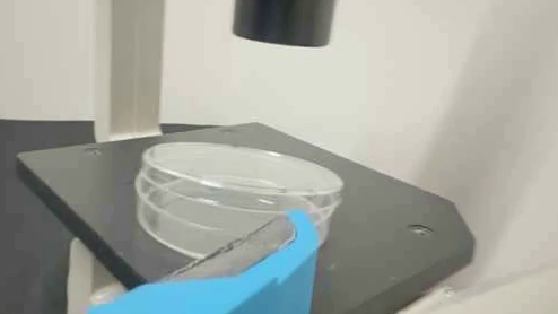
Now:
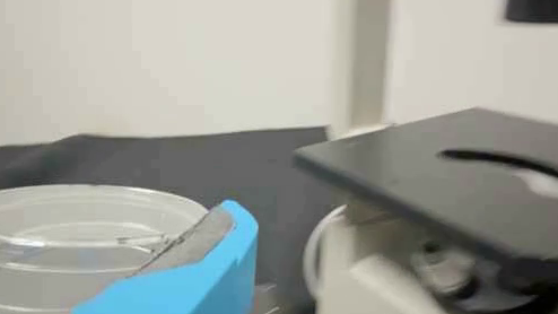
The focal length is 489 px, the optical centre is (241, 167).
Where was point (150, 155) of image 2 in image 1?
out of view
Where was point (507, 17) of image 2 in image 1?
[235, 31]
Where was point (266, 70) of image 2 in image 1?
[94, 56]
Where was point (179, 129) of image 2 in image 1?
out of view
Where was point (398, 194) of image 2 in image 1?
[95, 224]
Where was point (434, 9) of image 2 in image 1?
hidden
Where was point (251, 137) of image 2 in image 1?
[73, 128]
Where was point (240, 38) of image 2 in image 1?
[65, 17]
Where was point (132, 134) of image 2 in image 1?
out of view
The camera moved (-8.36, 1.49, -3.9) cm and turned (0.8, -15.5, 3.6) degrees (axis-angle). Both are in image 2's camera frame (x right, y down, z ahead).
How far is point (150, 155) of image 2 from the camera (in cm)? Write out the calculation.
Match in image 1: out of view, so can't triangulate
Depth by eye ≈ 97.4 cm
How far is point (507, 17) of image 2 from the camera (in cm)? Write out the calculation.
Match in image 1: (235, 31)
Lens distortion: small
Without the rotation = (235, 31) rotated by (-0.8, 15.5, -3.6) degrees = (361, 31)
Shift in x = 361 - 507 = -146 px
Pixels from centre = 361 - 241 = 120 px
Depth = (focal length * move right - pixels from centre * move ahead) / shift = (489 * (-8.36) - 120 * (-3.9)) / (-146) = (-4088.04 - (-468)) / (-146) = -3620.04 / (-146) = 24.8 cm
